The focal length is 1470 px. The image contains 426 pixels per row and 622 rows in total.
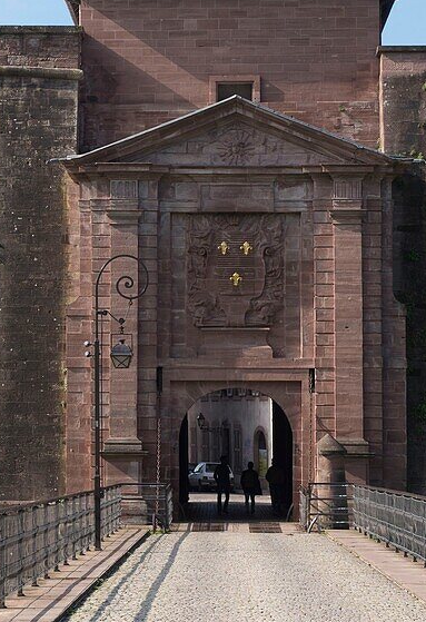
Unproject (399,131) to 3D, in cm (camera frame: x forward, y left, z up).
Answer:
(3576, -454, 435)

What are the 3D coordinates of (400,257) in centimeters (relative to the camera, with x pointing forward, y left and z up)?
(3518, -448, 128)

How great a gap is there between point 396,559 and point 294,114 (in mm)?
16095

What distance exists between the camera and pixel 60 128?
3558cm

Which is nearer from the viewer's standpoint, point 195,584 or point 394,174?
point 195,584

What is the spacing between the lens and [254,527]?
32.8 meters

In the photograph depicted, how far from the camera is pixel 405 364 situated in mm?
34121

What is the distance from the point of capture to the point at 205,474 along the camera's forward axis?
63509 mm

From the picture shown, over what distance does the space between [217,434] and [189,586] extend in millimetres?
60108

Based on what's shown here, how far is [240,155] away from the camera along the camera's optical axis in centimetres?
3422

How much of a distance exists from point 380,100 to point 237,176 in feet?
14.7

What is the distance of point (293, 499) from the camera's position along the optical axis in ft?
114

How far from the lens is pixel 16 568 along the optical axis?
16782 mm

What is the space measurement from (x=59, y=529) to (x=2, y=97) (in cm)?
1777

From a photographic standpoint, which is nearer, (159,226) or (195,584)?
(195,584)

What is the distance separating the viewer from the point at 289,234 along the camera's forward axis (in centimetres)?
3431

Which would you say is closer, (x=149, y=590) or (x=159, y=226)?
(x=149, y=590)

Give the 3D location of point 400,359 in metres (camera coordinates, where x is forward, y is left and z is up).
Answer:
(34.02, -4.31, -1.12)

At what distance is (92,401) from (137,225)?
4.18 m

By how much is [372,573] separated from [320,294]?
13401 millimetres

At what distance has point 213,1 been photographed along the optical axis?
3691 cm
